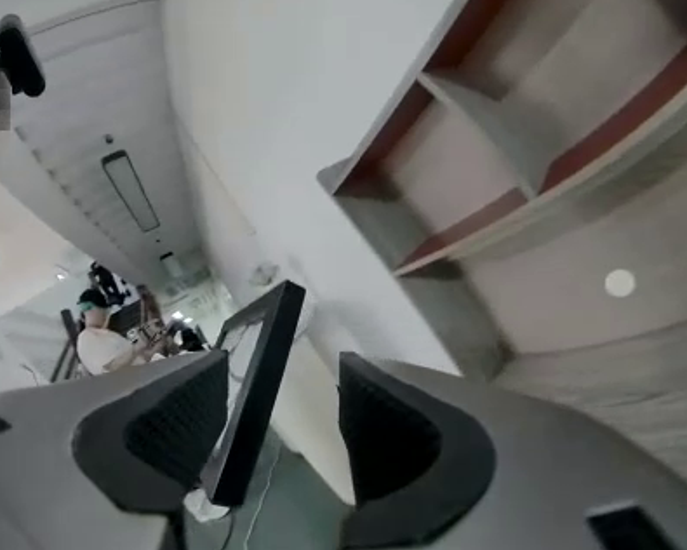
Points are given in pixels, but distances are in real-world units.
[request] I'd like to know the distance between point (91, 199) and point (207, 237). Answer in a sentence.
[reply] The actual distance between point (91, 199) and point (207, 237) is close to 1.501 metres.
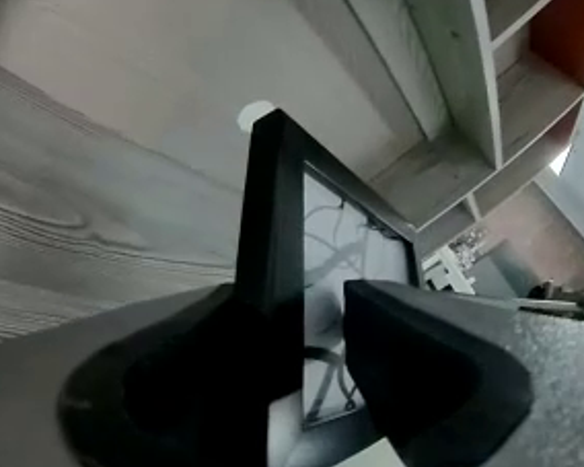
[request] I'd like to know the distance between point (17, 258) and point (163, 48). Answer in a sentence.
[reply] The actual distance between point (17, 258) and point (163, 48) is close to 0.215 metres.
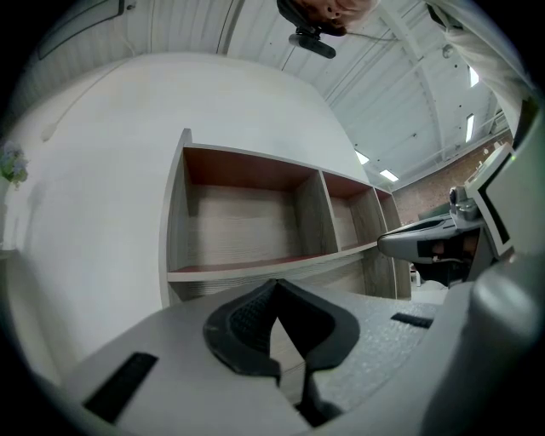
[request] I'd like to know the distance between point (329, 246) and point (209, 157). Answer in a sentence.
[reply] The actual distance between point (329, 246) and point (209, 157) is close to 0.325 metres.
